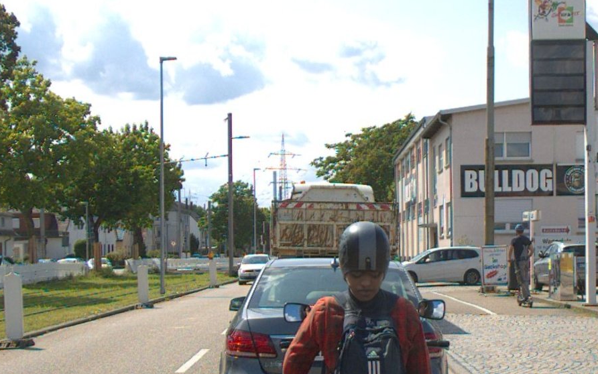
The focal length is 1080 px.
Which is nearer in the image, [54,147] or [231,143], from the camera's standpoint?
[54,147]

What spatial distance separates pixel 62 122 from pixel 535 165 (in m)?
25.4

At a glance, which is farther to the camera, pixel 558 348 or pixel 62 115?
pixel 62 115

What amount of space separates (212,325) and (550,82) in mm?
9761

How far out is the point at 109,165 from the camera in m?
73.4

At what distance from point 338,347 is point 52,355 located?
12.8 m

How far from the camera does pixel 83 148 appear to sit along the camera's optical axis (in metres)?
58.2

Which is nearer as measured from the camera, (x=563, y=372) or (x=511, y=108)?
(x=563, y=372)

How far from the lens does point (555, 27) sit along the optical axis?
25.5 m

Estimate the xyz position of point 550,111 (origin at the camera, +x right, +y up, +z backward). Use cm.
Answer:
(594, 171, -2551)

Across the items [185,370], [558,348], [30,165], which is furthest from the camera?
[30,165]

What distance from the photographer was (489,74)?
3678cm

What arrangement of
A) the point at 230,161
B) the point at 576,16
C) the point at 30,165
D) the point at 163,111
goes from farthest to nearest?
the point at 230,161, the point at 30,165, the point at 163,111, the point at 576,16

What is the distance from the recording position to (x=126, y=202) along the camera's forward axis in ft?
245

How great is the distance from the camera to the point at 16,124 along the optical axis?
5590 centimetres

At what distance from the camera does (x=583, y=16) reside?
2544cm

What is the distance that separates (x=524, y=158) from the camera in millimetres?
49584

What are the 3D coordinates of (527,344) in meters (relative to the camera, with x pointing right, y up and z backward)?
(3.61, -2.37, -16.81)

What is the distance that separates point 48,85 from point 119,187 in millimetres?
13006

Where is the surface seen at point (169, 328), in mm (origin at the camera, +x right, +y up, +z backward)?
(-2600, -2714, -21800)

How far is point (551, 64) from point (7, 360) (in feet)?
48.3

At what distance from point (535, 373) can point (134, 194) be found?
63.3 metres

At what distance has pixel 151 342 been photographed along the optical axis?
736 inches
